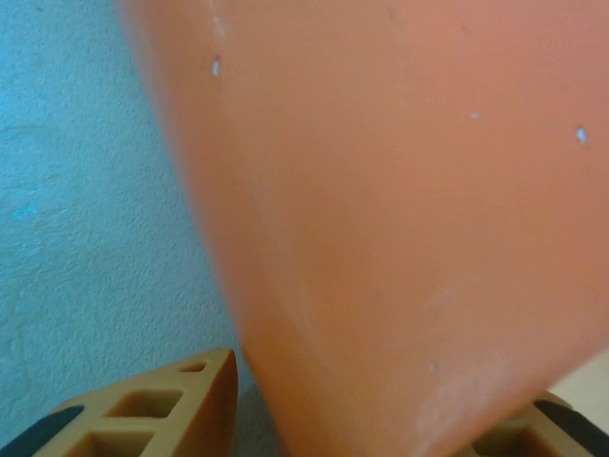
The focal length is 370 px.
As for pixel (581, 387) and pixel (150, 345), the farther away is pixel (581, 387).
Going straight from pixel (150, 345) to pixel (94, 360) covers 14 millimetres.
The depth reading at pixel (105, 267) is 100 millimetres.
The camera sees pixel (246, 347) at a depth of 103 millimetres.
